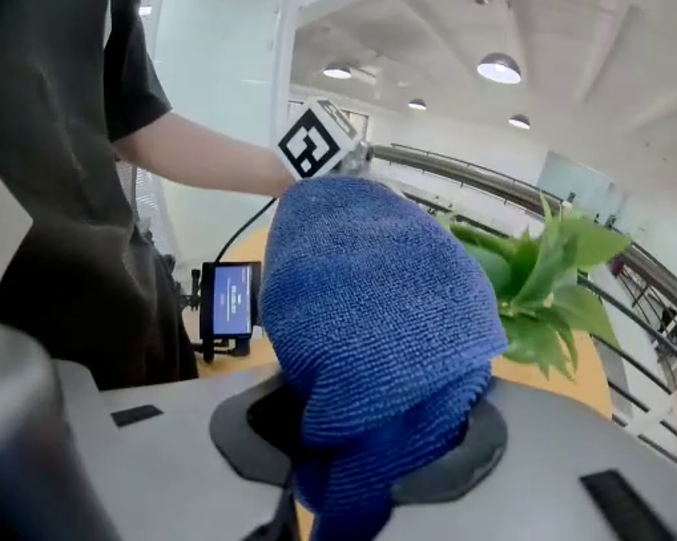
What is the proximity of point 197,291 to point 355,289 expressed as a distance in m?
0.29

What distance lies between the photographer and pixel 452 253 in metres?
0.07

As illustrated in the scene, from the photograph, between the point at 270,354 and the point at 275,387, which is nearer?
the point at 275,387

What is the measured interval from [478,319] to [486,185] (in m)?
0.97

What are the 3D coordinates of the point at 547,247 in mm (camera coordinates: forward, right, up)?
(94, 140, 13)

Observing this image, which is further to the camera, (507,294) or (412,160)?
(412,160)

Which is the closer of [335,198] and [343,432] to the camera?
[343,432]

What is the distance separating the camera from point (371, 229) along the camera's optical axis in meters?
0.08

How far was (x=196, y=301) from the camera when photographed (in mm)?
265

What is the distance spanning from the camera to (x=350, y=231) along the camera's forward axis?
80mm

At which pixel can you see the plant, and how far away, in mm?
[538,279], 104 mm

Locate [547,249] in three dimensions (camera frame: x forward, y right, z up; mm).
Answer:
(94, 140, 12)

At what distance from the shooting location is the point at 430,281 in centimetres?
6.6

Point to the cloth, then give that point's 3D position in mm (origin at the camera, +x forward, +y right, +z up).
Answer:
(378, 313), at (65, 13, -14)

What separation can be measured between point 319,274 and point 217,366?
282 millimetres

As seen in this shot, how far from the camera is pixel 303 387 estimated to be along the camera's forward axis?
0.228 ft

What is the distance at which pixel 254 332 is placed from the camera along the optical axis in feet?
0.89

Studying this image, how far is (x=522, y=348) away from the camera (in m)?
0.12

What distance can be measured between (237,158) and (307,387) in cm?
25.7
